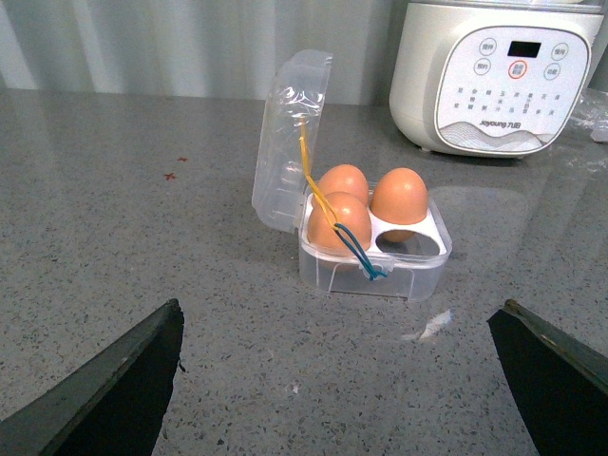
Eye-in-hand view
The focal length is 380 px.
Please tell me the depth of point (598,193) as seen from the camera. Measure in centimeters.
41.4 centimeters

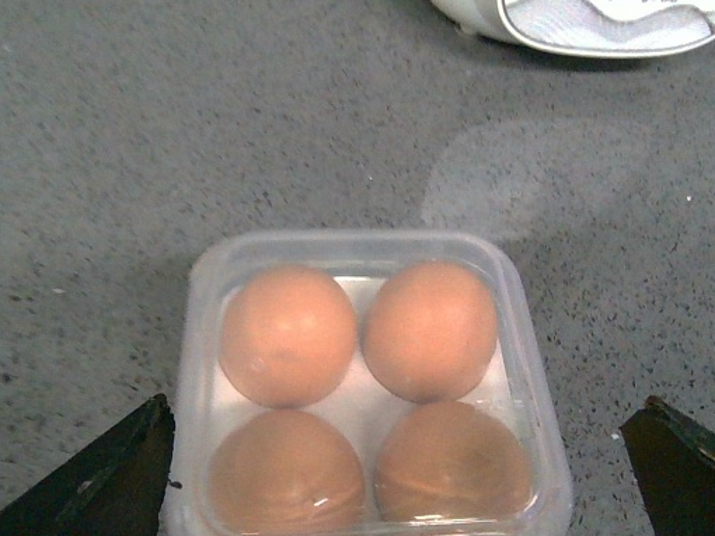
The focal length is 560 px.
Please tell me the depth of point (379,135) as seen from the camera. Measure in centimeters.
28.2 centimeters

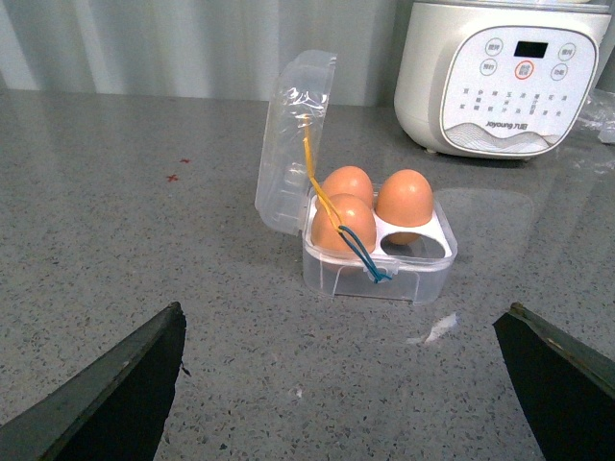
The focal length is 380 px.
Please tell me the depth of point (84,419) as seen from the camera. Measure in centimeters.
6.2 centimeters

